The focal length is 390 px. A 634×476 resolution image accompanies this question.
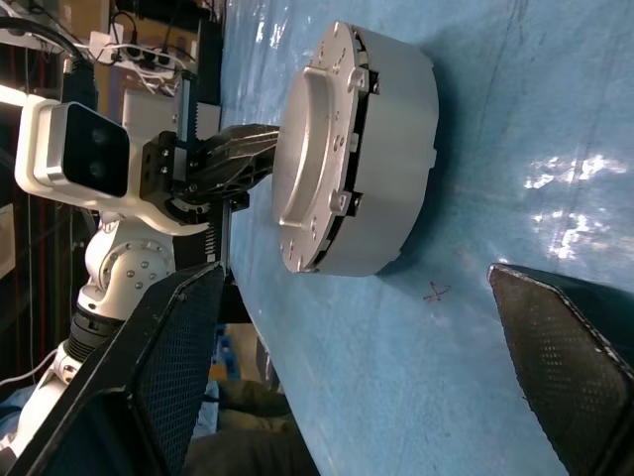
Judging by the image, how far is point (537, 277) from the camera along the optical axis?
0.082 m

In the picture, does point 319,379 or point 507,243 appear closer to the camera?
point 507,243

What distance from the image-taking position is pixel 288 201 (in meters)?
0.135

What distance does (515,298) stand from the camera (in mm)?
87

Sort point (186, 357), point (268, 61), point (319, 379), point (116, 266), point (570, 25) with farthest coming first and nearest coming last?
point (268, 61) > point (116, 266) > point (319, 379) > point (570, 25) > point (186, 357)

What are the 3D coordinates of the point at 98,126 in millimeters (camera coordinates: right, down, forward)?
(-105, -56, 191)

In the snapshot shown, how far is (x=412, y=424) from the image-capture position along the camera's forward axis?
0.469ft

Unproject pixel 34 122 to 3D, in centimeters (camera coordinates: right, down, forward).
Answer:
(-12.4, -5.2, 17.2)

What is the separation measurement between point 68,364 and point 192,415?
0.268m

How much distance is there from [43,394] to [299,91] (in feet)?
1.014

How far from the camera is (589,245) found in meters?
0.089

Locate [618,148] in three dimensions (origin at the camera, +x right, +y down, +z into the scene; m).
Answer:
(0.067, -0.020, 0.085)

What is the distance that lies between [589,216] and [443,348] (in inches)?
2.42

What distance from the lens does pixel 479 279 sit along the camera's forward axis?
117 millimetres

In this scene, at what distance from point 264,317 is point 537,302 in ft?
0.919

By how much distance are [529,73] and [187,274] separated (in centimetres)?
10.4

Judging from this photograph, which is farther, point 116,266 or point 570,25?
point 116,266

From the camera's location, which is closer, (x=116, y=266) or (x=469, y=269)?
(x=469, y=269)

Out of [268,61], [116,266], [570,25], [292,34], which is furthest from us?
[268,61]

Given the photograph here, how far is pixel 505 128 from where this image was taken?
4.41 inches

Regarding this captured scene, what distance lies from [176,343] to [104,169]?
156 millimetres

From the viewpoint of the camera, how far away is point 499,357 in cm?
10.8

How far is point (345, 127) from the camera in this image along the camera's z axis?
0.369ft
